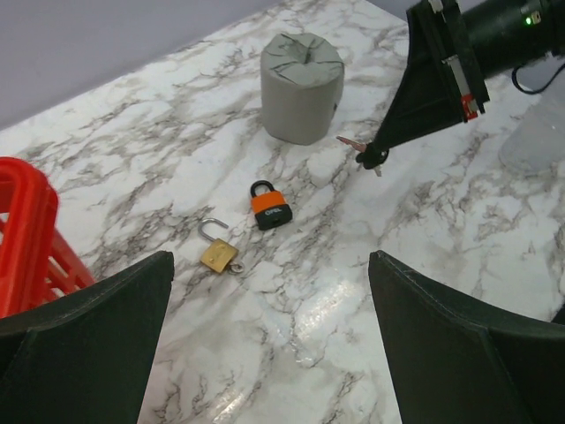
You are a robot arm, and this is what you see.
Is moving left what the grey roll must do to come in line with the stationary gripper?
yes
Horizontally in the photo, is the path from the brass padlock seen at x=218, y=256 to the grey roll to the right or to the left?
right
To drag the grey roll across to the brass padlock seen at x=218, y=256, does it go up or down in the image?
down
If we want the gripper closer to the red basket seen at x=41, y=269, do we nudge it right or left?
left
